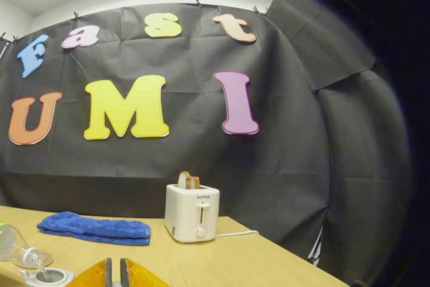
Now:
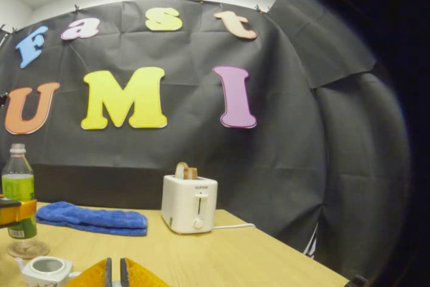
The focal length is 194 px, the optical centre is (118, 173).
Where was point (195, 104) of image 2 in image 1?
[196, 112]
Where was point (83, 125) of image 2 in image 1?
[86, 135]
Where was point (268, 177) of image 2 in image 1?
[271, 183]
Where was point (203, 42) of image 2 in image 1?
[203, 48]
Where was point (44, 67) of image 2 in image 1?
[46, 76]
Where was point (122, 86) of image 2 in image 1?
[124, 95]
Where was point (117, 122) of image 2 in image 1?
[120, 132]
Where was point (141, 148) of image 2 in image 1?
[144, 157]
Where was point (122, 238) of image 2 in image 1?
[124, 248]
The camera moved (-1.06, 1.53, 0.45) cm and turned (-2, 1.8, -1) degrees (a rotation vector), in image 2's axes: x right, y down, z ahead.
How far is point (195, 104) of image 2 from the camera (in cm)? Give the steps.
Same point in image 1: (196, 112)
Lens distortion: too large to triangulate
Estimated depth ≈ 66.0 cm
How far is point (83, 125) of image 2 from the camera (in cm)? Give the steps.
Same point in image 1: (86, 135)
Lens distortion: too large to triangulate
Estimated depth ≈ 77.0 cm
